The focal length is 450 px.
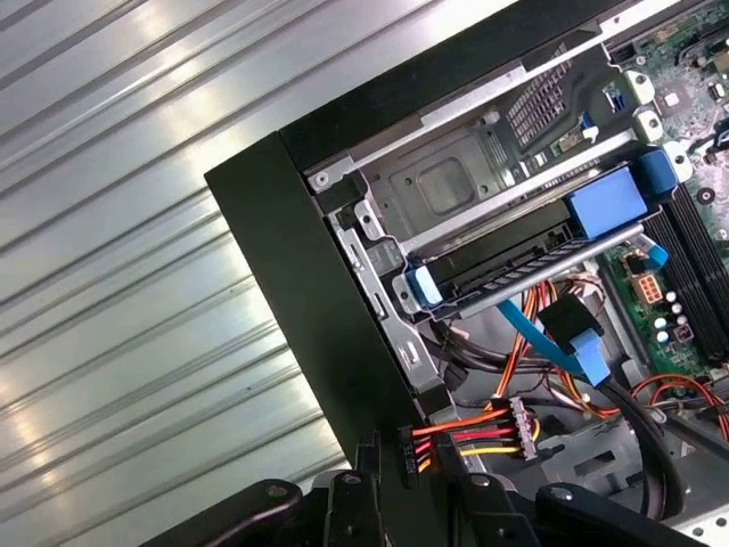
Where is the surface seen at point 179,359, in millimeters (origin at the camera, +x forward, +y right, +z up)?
(369, -152, -66)

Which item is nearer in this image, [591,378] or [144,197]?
[591,378]

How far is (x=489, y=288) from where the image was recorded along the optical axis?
0.670 feet

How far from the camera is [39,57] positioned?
0.361m

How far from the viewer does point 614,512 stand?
92 millimetres

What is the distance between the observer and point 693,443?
278 millimetres

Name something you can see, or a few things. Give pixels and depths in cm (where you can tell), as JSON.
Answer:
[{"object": "black power connector", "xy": [407, 438], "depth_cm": 17.9}, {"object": "disk", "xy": [501, 254], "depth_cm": 19.4}, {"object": "blue ribbon cable", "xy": [540, 340]}]

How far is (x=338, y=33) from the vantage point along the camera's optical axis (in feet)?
1.136

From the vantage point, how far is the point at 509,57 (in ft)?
0.558

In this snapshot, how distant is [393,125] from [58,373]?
36.4 centimetres

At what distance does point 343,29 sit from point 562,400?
1.058ft

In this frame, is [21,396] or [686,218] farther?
[21,396]

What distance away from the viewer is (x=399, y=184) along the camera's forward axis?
0.344 metres

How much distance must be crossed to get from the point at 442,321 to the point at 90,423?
0.309 m

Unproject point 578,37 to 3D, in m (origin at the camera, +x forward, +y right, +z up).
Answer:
(0.172, 0.083, 0.094)

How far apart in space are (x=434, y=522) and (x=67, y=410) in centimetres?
33.9

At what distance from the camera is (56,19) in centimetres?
35.8

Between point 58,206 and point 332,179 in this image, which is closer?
point 332,179
